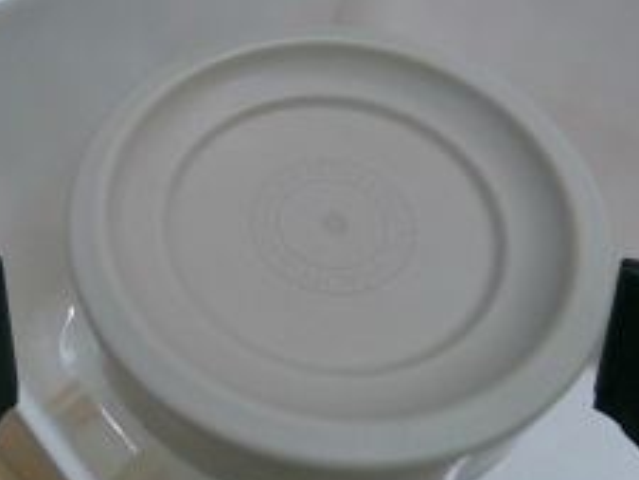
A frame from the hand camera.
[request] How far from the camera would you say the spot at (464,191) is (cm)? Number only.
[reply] 10.3
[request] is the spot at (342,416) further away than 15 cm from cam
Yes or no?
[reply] no
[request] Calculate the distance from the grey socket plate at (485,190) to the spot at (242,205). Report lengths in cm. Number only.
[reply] not in view
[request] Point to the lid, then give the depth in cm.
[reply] (336,245), 9.5 cm
